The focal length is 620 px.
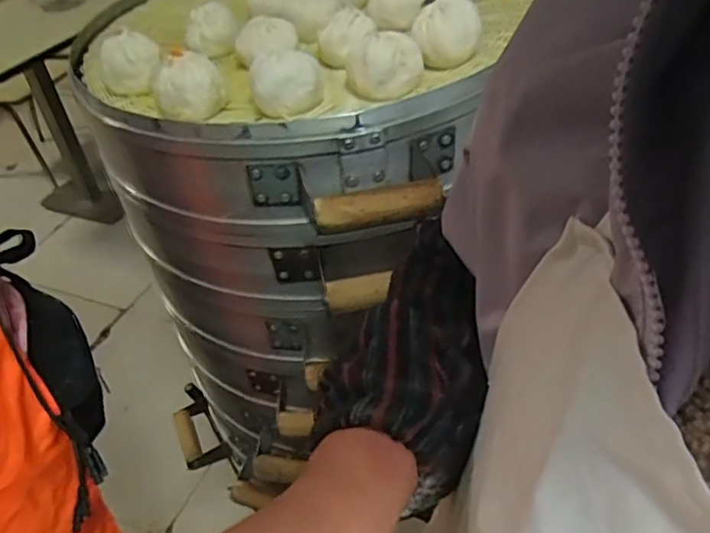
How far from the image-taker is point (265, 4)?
0.724 meters

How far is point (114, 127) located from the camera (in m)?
0.577

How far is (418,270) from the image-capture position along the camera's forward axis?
36.5cm

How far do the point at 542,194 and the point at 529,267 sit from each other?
0.028 metres

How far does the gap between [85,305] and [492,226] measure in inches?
74.19

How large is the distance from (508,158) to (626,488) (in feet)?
0.387

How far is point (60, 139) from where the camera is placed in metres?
2.038

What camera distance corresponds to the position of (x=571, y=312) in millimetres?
207

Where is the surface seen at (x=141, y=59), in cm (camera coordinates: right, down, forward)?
(-20.5, -19.8, 59.0)

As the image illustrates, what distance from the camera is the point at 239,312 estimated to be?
2.195 feet

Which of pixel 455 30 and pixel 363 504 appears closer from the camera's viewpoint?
pixel 363 504

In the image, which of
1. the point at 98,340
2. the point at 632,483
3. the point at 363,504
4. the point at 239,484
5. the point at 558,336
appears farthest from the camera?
the point at 98,340

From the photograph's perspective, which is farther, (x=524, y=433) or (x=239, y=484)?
(x=239, y=484)

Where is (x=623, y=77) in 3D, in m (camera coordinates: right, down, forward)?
(0.066, -0.047, 0.152)

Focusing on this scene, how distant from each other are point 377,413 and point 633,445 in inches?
5.20

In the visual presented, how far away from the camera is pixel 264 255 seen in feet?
1.970

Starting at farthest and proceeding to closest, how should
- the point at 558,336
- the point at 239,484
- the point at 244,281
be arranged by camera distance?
the point at 239,484
the point at 244,281
the point at 558,336

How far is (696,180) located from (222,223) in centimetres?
47.2

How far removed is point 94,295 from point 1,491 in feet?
4.719

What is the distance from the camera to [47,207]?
236.0 cm

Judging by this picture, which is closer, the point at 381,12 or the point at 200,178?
the point at 200,178

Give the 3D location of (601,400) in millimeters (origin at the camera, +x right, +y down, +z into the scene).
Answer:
(70, 38, 175)

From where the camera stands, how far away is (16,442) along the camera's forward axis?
0.598 m
